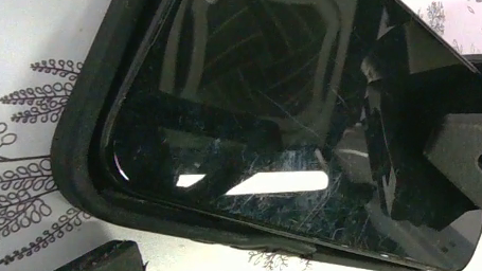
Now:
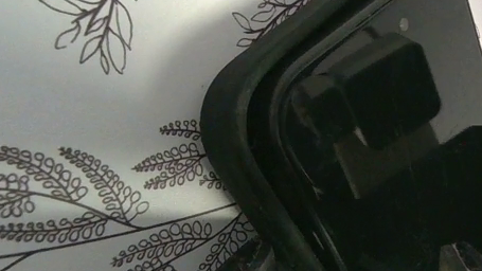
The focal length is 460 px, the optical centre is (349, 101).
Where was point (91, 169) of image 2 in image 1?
out of view
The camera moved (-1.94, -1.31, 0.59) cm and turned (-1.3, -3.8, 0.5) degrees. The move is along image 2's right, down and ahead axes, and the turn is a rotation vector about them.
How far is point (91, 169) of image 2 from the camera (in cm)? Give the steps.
In image 1: out of view, so can't triangulate
Estimated depth: about 7.3 cm
